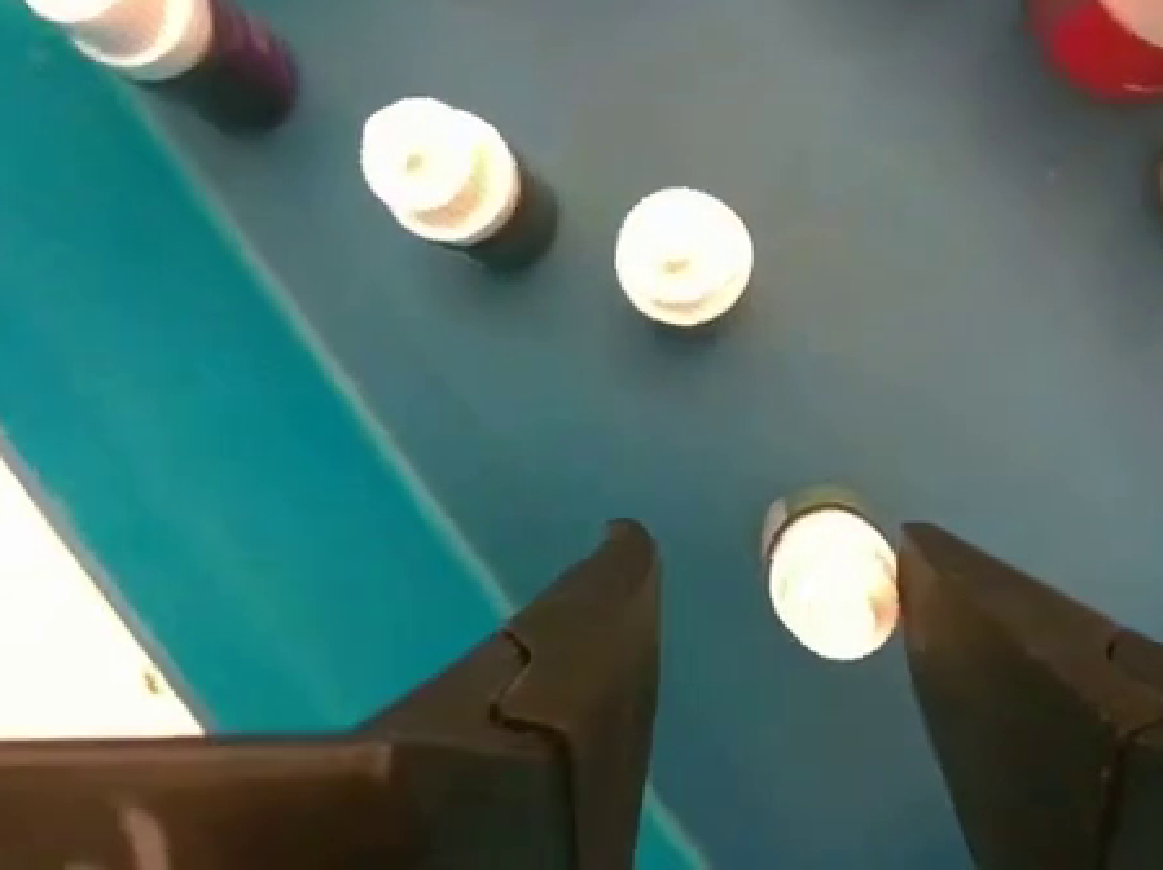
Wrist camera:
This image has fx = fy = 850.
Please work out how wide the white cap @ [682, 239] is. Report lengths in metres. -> ~0.018 metres
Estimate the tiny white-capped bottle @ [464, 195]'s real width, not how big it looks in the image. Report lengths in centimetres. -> ~1.8 centimetres
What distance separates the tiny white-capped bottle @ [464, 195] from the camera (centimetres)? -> ~10.9 centimetres
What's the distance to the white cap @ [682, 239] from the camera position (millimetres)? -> ~106 millimetres
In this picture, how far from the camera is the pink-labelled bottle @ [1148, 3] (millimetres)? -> ~113 millimetres
